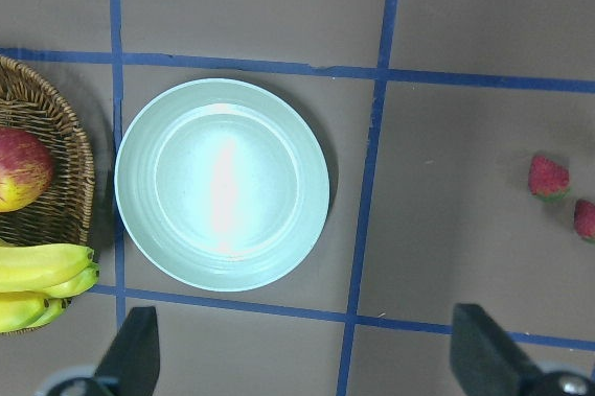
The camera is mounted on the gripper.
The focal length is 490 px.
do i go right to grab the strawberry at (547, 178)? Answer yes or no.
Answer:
yes
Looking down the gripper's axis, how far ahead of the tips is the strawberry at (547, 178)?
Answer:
0.254 m
